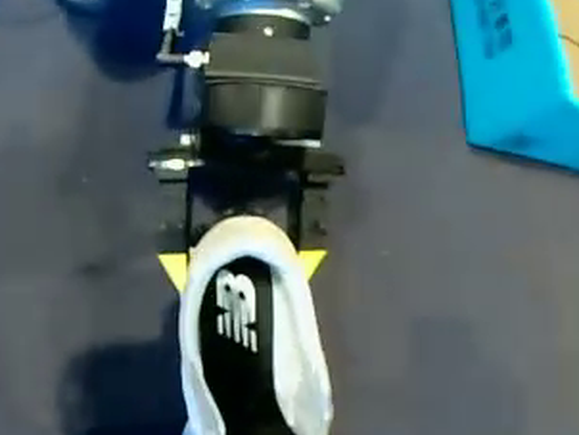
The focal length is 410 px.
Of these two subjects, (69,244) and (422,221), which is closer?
(69,244)

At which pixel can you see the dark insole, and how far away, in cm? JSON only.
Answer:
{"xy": [242, 319], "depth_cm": 28.5}

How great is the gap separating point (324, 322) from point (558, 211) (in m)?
0.31

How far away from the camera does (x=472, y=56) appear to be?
37.8 centimetres

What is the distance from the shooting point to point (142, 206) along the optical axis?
0.33m

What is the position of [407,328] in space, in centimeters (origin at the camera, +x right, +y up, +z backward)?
(10.6, -10.0, -34.4)

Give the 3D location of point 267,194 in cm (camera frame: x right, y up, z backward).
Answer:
(-1.9, 2.0, -34.3)

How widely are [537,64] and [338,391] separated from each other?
0.34 metres

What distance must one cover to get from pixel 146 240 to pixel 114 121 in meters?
0.11

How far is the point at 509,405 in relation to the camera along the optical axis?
34.9 cm

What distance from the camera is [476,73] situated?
1.220 feet

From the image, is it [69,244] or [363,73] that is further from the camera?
[363,73]

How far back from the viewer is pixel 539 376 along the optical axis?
0.36 meters

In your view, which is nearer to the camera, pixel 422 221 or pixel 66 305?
pixel 66 305

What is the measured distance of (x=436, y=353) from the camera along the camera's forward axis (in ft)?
1.13

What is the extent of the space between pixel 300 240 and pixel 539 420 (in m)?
0.35

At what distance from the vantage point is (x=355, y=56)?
382 mm

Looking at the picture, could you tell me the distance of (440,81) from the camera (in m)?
0.40
